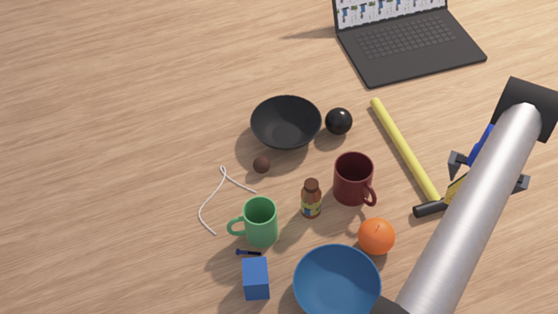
Depth estimate for the bowl @ (336,281), please.

1.053 m

Estimate the camera's range to the ball @ (338,121).

1.244 m

In this picture, how far from the camera is the mug @ (354,172)?

1.200 m

need distance the mug @ (354,172) to pixel (60,169)

0.684 m

Now find how far pixel (153,218) is from the bowl @ (336,281).

0.415 m

So which is further, the bolt @ (247,252) or pixel (395,46)?

pixel (395,46)

Does the camera see pixel (409,16) from a shorter distance than pixel (367,228)?

no

Camera-wise, pixel (60,169) or pixel (361,32), which is closer?

pixel (60,169)

